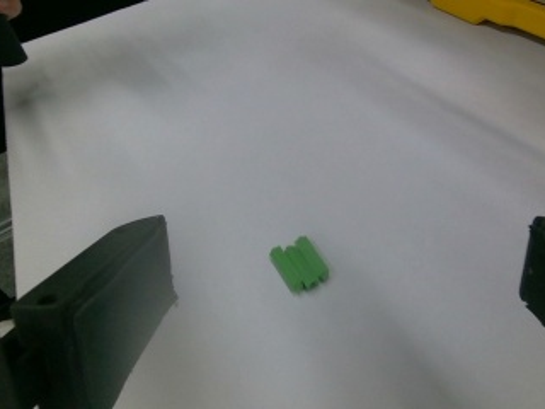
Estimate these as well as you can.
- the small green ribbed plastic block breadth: 2.1 centimeters
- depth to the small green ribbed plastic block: 18.5 centimeters
